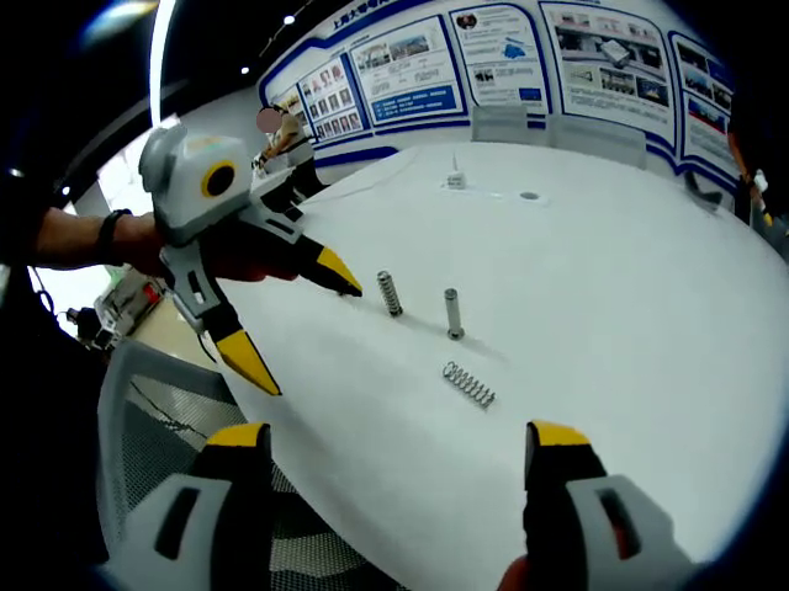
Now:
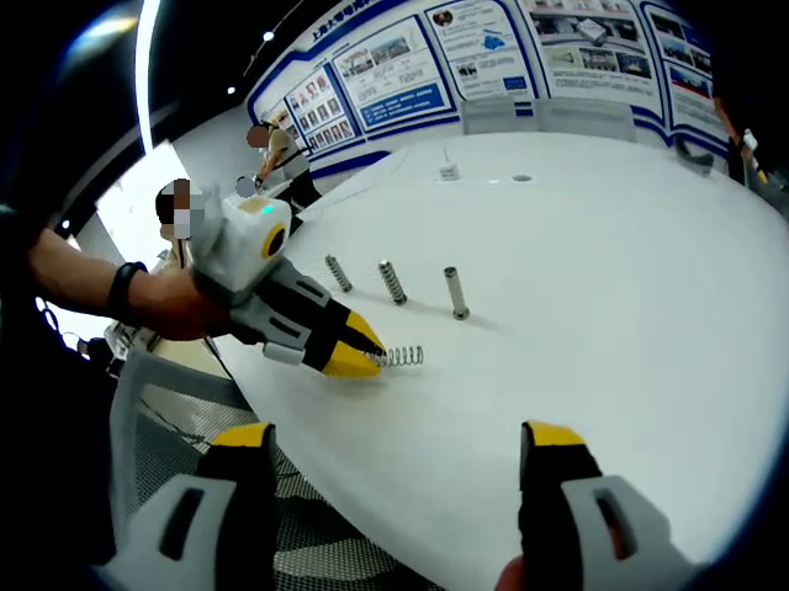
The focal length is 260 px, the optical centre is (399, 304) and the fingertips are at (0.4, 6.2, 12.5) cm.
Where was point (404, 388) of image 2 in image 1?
[395, 400]
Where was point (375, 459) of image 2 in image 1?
[366, 469]
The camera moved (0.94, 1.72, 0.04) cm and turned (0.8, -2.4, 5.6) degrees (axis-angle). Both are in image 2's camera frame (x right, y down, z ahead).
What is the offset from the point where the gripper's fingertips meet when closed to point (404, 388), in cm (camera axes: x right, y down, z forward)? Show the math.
Match in image 1: (395, 400)
Lens distortion: too large to triangulate
Estimated depth ~ 22.2 cm
Right of the camera ~ 0.5 cm
Down from the camera ~ 7.4 cm
Offset = (right, down, depth) - fingertips = (0.5, 7.4, 22.2) - (0.4, 6.2, 12.5) = (0.1, 1.2, 9.7) cm
Between the fingers? no
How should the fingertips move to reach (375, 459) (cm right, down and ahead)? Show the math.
Match in image 1: (366, 469)
Lens distortion: too large to triangulate
Estimated depth ~ 18.1 cm
Right of the camera ~ -1.9 cm
Down from the camera ~ 12.4 cm
Offset = (right, down, depth) - fingertips = (-1.9, 12.4, 18.1) - (0.4, 6.2, 12.5) = (-2.3, 6.2, 5.6) cm
Between the fingers? no
